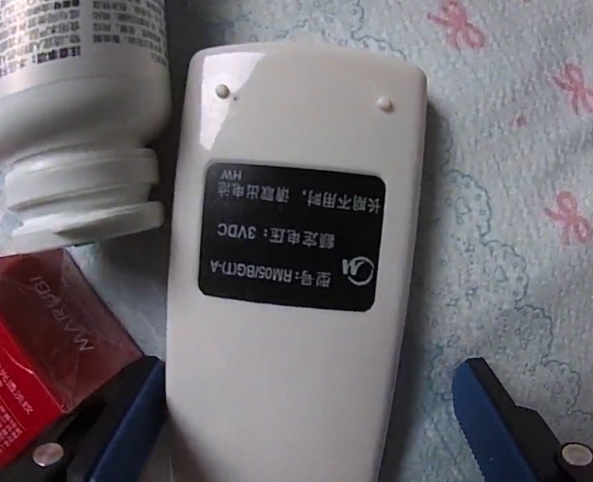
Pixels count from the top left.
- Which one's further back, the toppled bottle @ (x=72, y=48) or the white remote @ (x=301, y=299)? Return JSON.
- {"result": "white remote"}
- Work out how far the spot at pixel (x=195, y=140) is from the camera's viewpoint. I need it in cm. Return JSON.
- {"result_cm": 9.4}
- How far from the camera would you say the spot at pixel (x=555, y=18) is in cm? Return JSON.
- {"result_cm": 9.7}
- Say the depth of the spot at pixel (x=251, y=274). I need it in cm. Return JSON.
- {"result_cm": 9.5}
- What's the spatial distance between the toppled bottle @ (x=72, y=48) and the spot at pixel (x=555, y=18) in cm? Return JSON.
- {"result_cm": 12.2}
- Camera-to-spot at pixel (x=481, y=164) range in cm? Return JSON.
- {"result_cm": 10.4}
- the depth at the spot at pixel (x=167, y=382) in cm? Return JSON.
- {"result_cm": 10.0}
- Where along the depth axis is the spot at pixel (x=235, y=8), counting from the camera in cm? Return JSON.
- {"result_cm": 10.5}
